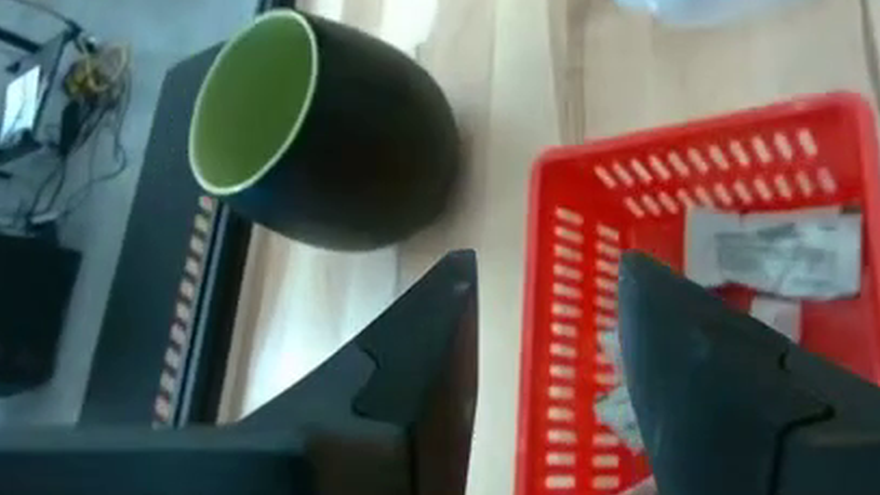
> To approach the red basket @ (779, 156), should a gripper at the image's centre head right or left in the picture?
(A) right
(B) left
(A)
> Pick false or true: in the wrist camera view, the gripper is to the right of the cup.
(A) true
(B) false
(A)
